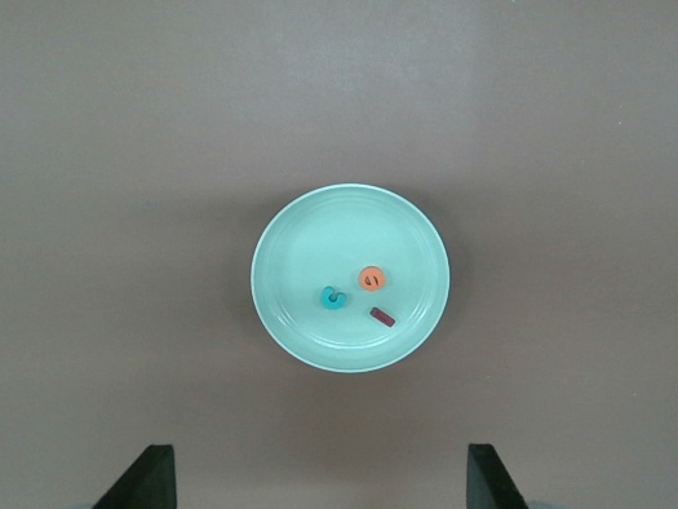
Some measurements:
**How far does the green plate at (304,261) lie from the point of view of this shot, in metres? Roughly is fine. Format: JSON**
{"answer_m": 0.51}

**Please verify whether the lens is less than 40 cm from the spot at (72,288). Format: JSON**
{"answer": false}

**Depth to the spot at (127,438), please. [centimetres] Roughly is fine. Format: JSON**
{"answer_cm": 57}

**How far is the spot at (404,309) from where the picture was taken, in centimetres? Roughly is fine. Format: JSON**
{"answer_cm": 52}

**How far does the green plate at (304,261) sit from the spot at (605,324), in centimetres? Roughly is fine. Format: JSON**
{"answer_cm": 33}

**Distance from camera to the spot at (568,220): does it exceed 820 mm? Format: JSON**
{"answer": false}

